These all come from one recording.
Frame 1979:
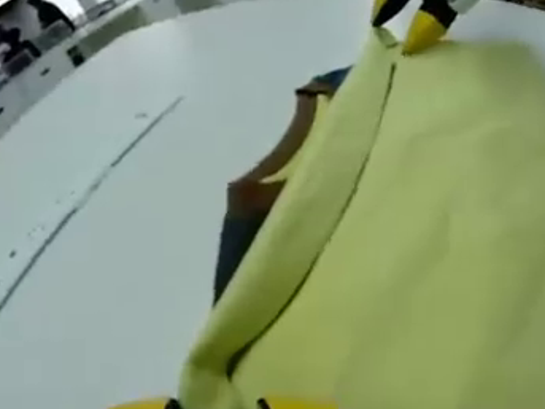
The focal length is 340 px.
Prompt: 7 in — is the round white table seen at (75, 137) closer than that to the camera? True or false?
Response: False.

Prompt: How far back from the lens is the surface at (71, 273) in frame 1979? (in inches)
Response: 7.9 in.

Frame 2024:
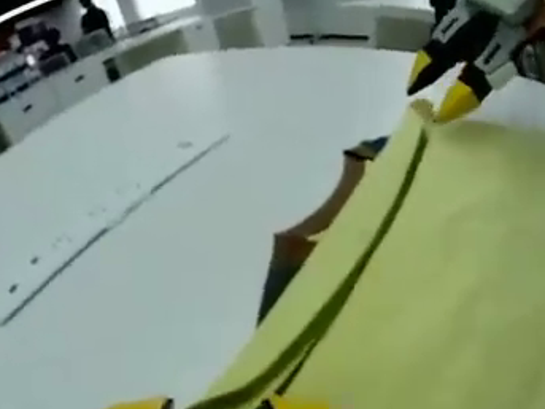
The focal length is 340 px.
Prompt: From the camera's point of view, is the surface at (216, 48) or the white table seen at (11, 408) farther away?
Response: The surface at (216, 48).

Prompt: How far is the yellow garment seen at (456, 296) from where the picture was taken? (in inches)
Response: 6.2 in.

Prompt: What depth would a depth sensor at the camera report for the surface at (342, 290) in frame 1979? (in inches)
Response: 5.5 in.

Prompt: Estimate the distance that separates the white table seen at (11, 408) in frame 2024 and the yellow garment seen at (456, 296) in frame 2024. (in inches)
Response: 10.6 in.

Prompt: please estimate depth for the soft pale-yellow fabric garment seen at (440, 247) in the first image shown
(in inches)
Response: 5.5 in.

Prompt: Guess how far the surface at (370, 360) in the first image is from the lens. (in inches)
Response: 4.4 in.

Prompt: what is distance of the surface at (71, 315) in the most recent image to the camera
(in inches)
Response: 7.5 in.

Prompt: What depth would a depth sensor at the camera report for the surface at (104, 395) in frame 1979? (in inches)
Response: 5.2 in.

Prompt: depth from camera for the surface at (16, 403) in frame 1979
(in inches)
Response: 5.3 in.

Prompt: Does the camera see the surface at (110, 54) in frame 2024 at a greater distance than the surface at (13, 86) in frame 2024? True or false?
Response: False.

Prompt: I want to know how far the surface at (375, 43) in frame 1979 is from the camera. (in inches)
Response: 11.3 in.

